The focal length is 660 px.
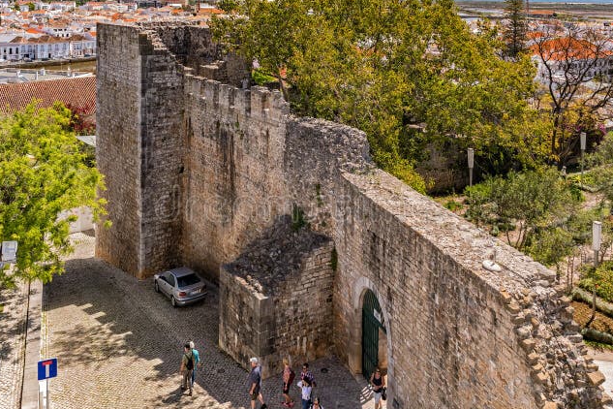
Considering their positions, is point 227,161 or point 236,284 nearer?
point 236,284

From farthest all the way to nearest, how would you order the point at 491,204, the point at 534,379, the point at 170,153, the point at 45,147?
the point at 491,204 → the point at 170,153 → the point at 45,147 → the point at 534,379

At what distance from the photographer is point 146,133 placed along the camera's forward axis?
18592 millimetres

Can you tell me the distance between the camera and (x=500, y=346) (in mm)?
8502

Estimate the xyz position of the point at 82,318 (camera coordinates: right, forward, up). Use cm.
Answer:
(-581, 1703, -295)

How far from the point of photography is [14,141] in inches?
646

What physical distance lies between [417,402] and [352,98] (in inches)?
391

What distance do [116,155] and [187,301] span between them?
5535 mm

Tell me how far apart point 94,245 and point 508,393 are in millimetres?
17680

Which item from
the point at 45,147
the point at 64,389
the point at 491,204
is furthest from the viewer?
the point at 491,204

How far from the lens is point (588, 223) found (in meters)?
20.2

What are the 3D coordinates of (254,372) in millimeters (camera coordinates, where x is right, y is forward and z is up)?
(-1002, 12596, -3214)

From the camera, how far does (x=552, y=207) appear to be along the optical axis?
1992cm

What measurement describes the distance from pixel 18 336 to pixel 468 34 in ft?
56.4

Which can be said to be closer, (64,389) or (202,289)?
(64,389)

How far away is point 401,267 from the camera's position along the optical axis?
1099cm

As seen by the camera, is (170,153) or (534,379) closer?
(534,379)

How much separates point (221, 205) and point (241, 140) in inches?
85.3

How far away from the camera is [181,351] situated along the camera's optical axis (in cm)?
1522

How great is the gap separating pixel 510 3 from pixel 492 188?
98.4 ft

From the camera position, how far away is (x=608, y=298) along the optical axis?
59.6 feet

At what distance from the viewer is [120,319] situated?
16898 millimetres

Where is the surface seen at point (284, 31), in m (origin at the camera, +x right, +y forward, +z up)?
(-0.72, 21.13, 5.59)
